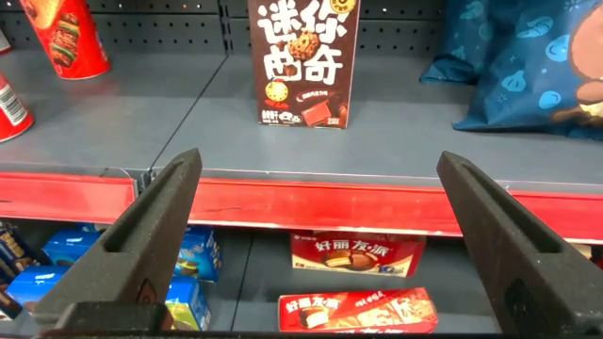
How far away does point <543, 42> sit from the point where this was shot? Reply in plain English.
Around 0.271 meters.
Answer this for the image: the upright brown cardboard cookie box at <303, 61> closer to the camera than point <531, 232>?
no
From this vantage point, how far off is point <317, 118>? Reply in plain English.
Depth: 0.319 meters.
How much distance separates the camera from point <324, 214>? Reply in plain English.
Its depth is about 0.264 meters.
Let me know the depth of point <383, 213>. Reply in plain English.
Looks like 0.260 meters.
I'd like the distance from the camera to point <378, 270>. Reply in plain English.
0.670 meters from the camera.
